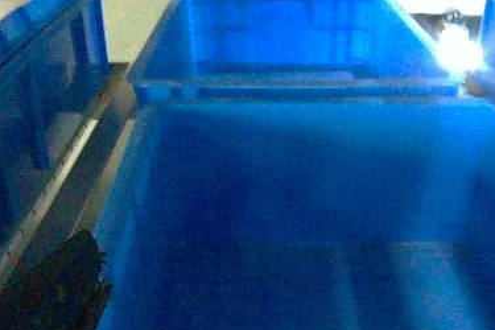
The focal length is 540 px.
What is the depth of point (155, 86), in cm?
48.3
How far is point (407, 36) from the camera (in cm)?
65.8
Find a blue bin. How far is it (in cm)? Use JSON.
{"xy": [289, 19], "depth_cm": 88.5}
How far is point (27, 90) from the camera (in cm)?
56.9
